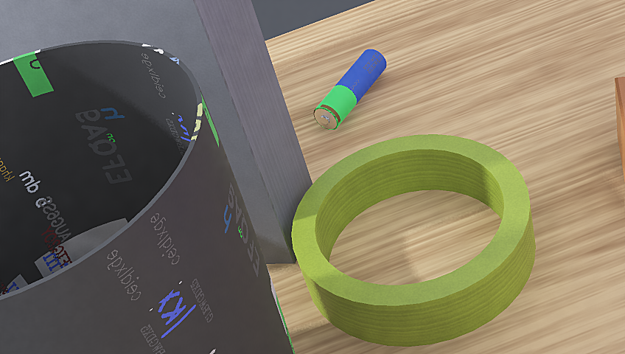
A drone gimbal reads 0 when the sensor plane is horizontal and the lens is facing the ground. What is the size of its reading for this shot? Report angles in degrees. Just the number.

50

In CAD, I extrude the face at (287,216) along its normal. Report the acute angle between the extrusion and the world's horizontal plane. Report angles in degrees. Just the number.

0

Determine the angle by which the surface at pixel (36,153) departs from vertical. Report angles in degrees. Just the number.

1

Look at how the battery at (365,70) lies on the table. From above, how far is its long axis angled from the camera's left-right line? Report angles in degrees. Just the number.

57

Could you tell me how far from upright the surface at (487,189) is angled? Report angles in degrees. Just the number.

0

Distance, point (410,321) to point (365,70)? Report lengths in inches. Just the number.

6.6

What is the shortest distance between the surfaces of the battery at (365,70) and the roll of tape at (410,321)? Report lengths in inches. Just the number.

1.9

